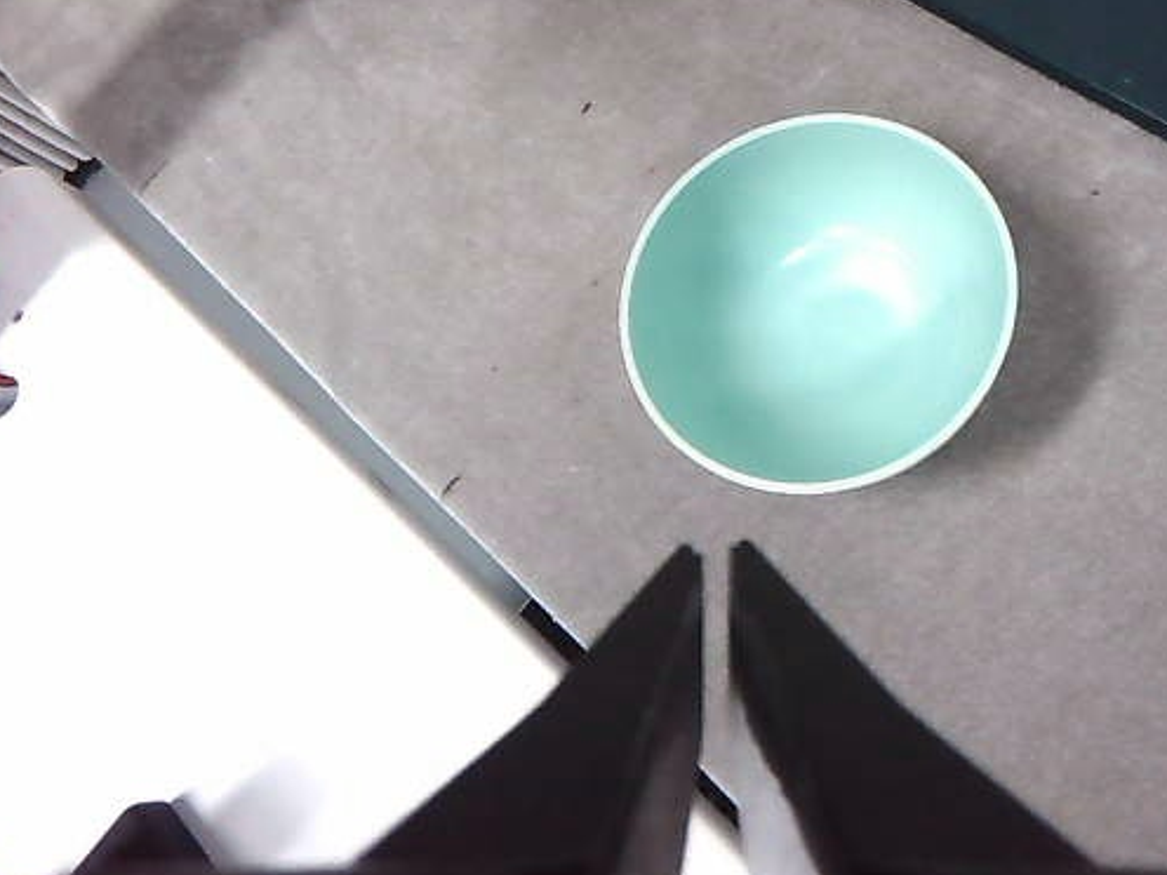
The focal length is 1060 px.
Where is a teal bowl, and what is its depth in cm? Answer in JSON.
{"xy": [819, 297], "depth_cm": 37.1}
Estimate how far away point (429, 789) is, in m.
0.356
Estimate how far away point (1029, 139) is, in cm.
37.1
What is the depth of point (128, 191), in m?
0.483
